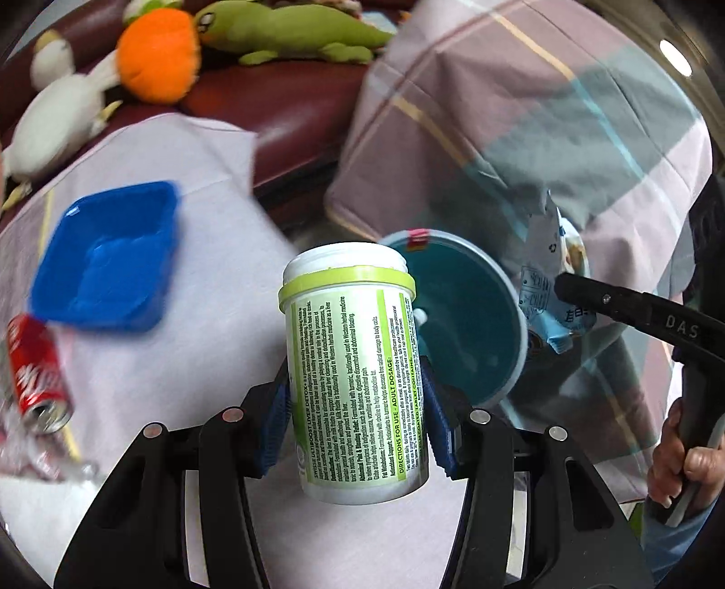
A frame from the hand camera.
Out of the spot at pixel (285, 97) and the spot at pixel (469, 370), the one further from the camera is the spot at pixel (285, 97).
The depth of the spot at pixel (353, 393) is 7.9 cm.
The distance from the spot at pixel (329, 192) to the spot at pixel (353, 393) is 39.3 cm.
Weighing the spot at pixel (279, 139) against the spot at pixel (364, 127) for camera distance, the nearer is the spot at pixel (364, 127).
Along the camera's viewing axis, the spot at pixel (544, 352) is 34.6 cm out.
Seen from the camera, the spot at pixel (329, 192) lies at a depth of 42.1 cm.
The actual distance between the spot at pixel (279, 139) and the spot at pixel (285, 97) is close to 13.7 cm.
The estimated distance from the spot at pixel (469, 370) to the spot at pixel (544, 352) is 12.6 cm.
